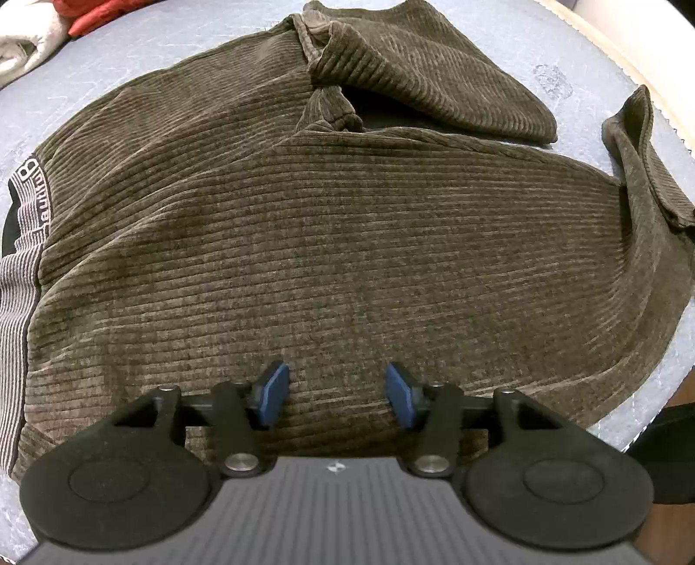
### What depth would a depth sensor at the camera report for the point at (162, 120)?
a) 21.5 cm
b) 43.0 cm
a) 21.5 cm

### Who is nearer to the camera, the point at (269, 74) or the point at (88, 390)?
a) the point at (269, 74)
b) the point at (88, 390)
b) the point at (88, 390)

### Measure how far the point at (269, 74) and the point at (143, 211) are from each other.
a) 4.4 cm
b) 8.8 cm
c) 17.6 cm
c) 17.6 cm

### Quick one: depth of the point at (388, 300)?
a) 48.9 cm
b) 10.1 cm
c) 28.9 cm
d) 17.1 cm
d) 17.1 cm

